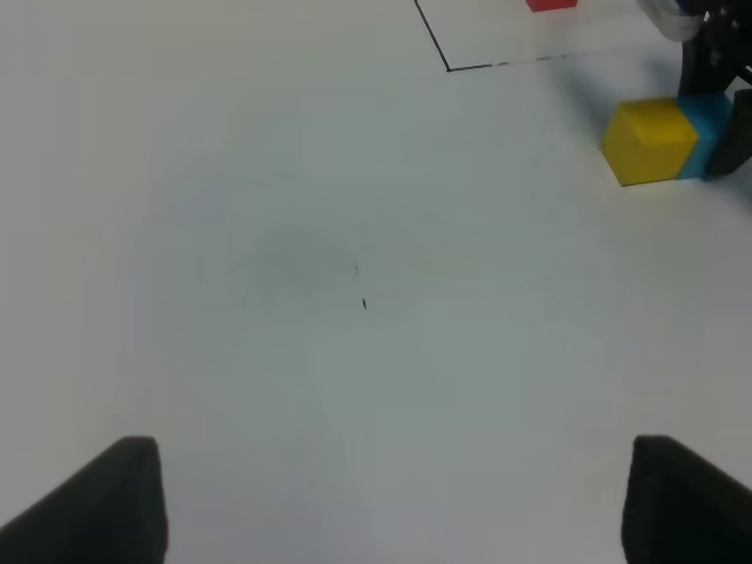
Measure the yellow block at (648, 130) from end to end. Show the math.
True span ~ 5.2 cm
Edges: (644, 101), (655, 181)
Span in pixels = sqrt((655 - 644)**2 + (181 - 101)**2) = 81 px
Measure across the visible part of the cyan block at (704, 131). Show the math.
True span ~ 5.2 cm
Edges: (704, 95), (704, 176)
Span in pixels = 176 - 95 = 81 px
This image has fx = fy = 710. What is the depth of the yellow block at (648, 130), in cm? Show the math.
Depth = focal length * true span / span in pixels = 710 * 5.2 / 81 = 45.6 cm
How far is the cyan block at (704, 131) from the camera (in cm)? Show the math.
Depth = focal length * true span / span in pixels = 710 * 5.2 / 81 = 45.6 cm
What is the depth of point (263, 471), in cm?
34.9
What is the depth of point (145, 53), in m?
0.521
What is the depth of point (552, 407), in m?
0.378
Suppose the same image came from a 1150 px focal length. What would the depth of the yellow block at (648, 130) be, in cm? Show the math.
Depth = focal length * true span / span in pixels = 1150 * 5.2 / 81 = 73.8 cm
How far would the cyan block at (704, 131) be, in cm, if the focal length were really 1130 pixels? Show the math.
Depth = focal length * true span / span in pixels = 1130 * 5.2 / 81 = 72.5 cm
